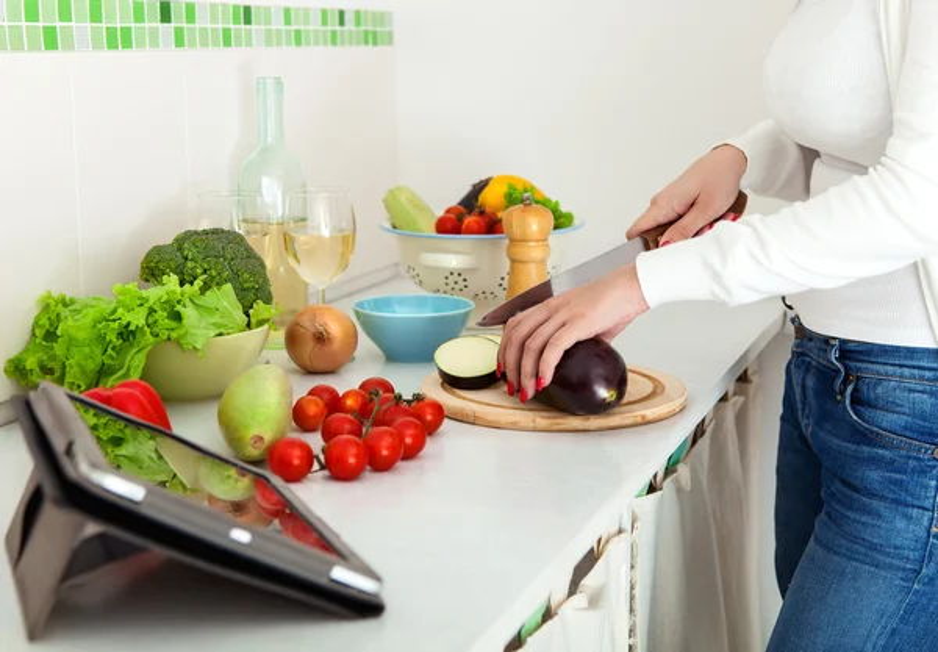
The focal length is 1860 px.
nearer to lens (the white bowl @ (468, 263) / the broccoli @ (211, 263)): The broccoli.
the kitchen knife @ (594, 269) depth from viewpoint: 6.2 ft.
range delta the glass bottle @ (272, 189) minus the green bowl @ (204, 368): 1.0 ft.
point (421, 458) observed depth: 5.5 ft.
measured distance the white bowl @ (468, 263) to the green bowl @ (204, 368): 1.5 ft.
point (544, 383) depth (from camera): 5.6 ft.
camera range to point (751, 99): 7.9 ft.
